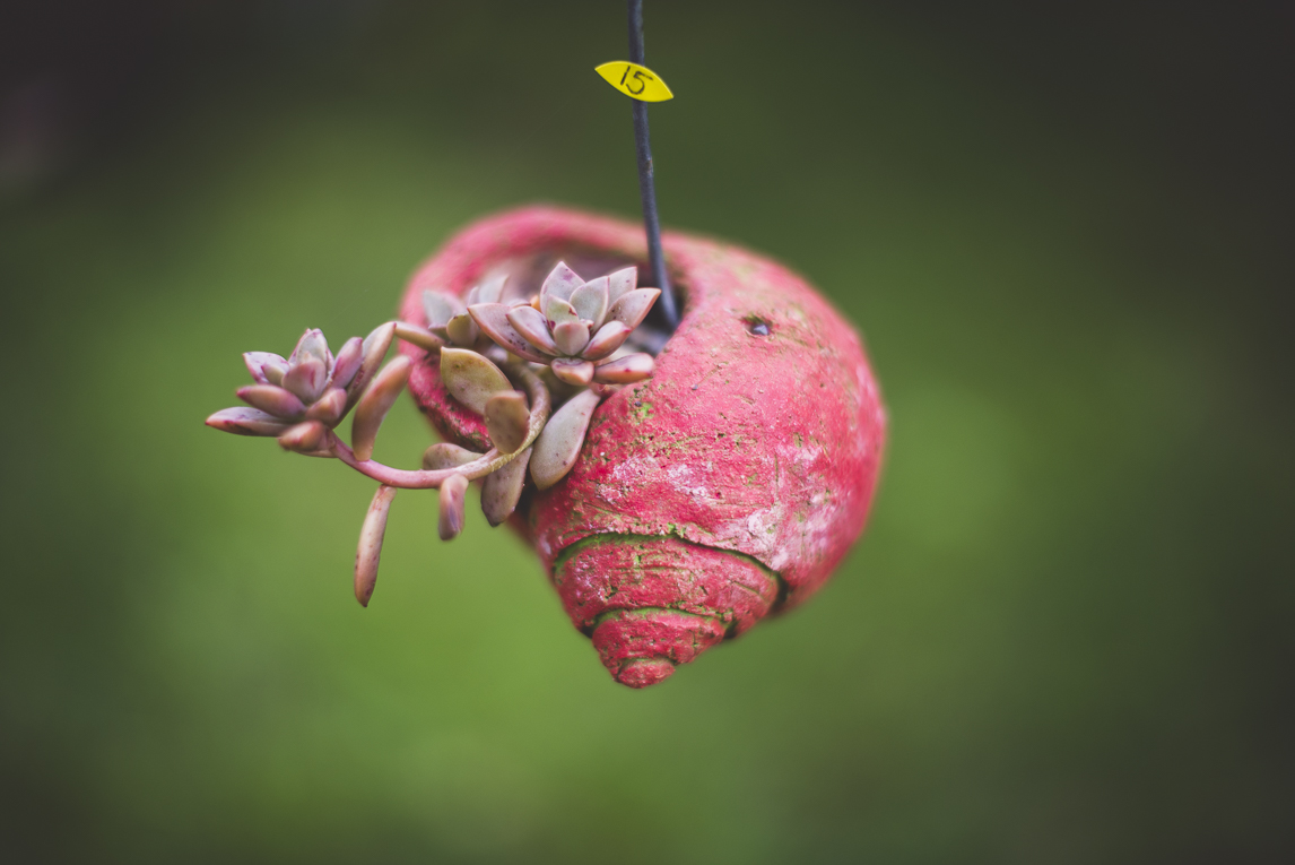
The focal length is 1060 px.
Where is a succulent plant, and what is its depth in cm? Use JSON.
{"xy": [468, 381], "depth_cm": 29.6}
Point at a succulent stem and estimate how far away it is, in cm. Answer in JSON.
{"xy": [465, 469], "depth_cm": 28.1}
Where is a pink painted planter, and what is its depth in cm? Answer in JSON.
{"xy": [685, 444], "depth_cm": 28.9}
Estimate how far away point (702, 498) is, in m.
0.288
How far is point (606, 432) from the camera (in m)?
0.293
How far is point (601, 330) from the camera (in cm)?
28.3
